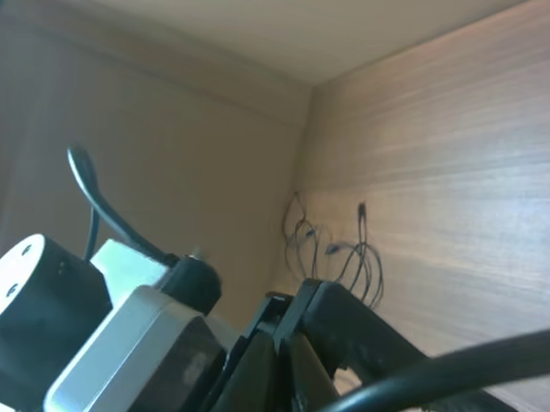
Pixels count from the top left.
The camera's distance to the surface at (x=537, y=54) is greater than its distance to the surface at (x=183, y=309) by 41.3 centimetres.
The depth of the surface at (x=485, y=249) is 55.0 centimetres.
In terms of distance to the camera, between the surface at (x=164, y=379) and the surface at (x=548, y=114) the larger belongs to the surface at (x=548, y=114).
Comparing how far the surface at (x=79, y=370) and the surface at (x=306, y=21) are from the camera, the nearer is the surface at (x=79, y=370).
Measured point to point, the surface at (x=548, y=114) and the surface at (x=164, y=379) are 55.7 centimetres apart.
